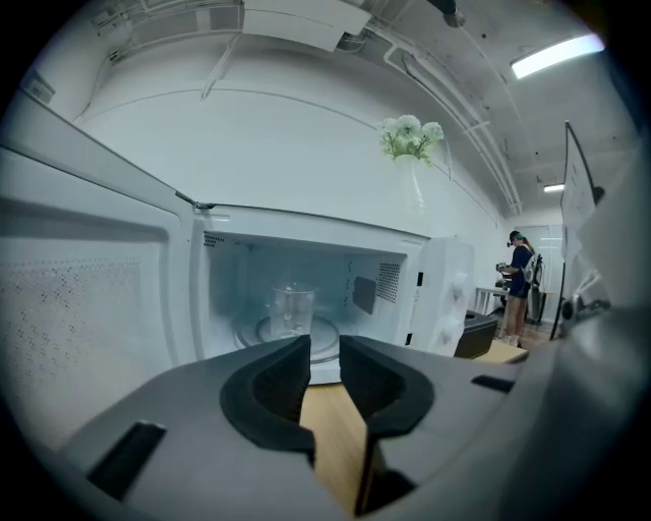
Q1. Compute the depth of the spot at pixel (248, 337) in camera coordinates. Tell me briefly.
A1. Approximately 242 millimetres.

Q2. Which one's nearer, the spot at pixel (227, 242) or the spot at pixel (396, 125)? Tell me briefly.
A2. Closer: the spot at pixel (227, 242)

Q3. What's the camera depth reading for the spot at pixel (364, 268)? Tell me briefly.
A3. Depth: 355 millimetres.

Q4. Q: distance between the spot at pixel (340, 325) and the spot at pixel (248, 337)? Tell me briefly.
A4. The distance is about 210 millimetres.

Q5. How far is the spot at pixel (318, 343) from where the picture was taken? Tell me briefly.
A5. 265 millimetres.

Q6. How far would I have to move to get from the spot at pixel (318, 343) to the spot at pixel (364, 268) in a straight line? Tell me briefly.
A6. The distance is about 195 millimetres.

